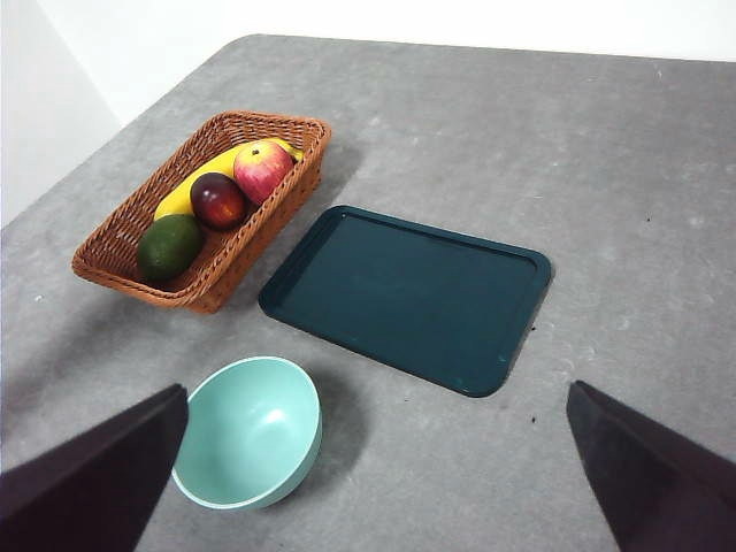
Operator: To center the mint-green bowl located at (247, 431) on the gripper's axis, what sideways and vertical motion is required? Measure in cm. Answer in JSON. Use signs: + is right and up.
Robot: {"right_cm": -11.1, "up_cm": -21.4}
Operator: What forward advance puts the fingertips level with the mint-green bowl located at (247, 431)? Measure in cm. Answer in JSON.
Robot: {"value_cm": 26.1}
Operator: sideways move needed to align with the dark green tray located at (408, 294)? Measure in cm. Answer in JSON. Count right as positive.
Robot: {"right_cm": 3.1}
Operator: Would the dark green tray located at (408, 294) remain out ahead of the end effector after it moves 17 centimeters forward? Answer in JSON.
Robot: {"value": true}
